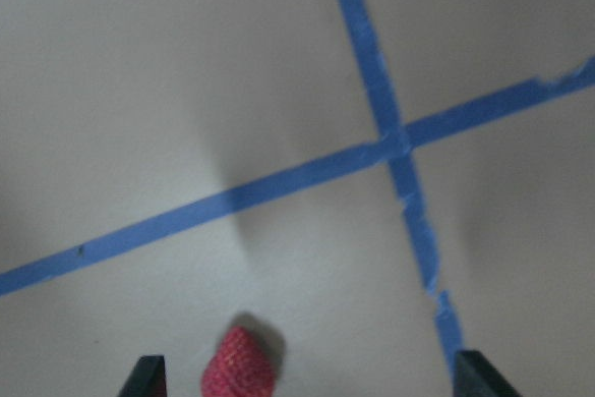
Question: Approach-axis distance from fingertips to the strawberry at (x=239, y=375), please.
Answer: 0.056 m

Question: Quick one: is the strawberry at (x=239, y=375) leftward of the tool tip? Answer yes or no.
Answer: Yes

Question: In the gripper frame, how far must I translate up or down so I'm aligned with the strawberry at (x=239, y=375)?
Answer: Down: 0.033 m

